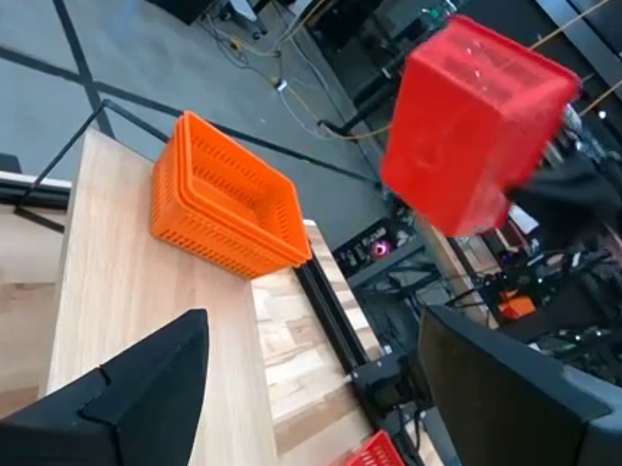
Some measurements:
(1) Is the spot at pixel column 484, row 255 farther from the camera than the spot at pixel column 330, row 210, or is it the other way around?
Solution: The more distant is the spot at pixel column 330, row 210.
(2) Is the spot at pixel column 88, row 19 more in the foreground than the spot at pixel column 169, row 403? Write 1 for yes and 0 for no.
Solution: 0
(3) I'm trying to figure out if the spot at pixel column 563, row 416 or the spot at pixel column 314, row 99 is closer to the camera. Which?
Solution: Should be the spot at pixel column 563, row 416.
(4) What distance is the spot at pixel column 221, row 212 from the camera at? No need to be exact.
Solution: Looks like 39 cm.
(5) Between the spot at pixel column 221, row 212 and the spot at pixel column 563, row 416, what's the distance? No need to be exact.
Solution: Looks like 34 cm.
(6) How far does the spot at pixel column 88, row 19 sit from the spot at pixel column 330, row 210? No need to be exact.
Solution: Looks like 210 cm.
